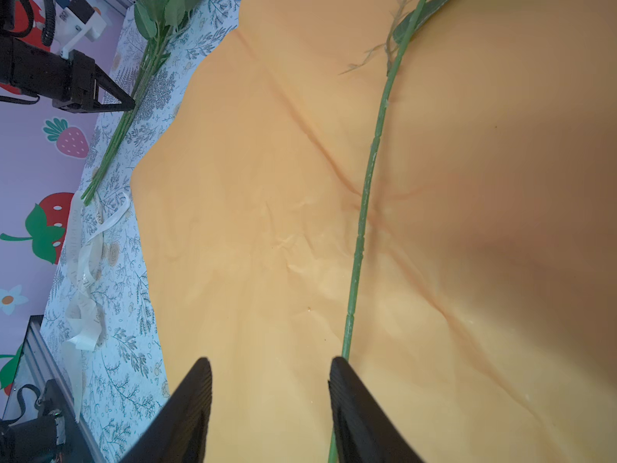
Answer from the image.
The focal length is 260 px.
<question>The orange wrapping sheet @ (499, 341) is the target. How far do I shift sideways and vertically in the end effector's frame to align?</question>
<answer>Right: 12.8 centimetres; down: 3.0 centimetres.</answer>
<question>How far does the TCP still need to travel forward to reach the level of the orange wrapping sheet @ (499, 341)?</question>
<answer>3.8 centimetres.</answer>
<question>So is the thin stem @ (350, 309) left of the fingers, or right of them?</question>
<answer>Right.</answer>
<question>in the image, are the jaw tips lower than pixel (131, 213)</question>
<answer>Yes.</answer>
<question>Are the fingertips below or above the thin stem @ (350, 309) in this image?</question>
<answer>Below.</answer>
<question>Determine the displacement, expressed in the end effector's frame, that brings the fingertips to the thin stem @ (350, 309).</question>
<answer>Right: 5.9 centimetres; down: 4.7 centimetres; forward: 7.9 centimetres.</answer>
